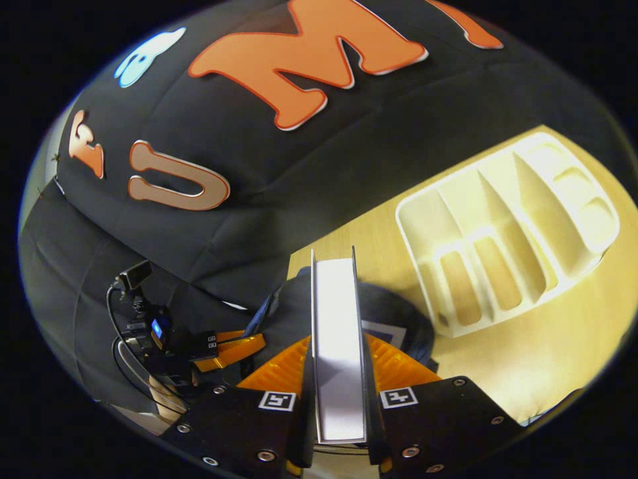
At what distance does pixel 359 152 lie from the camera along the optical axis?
413 millimetres

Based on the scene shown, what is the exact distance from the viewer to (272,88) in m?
0.269

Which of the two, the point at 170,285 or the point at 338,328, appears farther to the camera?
the point at 170,285

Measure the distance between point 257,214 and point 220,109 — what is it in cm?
32.0

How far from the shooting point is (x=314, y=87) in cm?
27.5

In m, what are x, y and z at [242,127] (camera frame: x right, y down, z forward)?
(-0.148, -0.241, 0.336)

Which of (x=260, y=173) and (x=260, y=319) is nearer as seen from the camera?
(x=260, y=319)

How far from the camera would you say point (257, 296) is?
778 millimetres

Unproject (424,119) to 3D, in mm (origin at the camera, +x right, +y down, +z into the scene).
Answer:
(204, -273, 323)

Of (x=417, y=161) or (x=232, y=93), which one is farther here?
(x=417, y=161)

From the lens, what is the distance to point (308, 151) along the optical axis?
0.408 metres

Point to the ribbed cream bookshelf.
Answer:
[501,233]

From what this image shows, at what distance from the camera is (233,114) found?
1.009 feet

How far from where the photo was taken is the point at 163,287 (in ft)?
2.045

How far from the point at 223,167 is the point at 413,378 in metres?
0.495

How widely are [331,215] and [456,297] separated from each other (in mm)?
393

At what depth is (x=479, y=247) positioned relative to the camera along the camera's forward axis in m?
0.325

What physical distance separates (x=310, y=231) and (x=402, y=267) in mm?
294
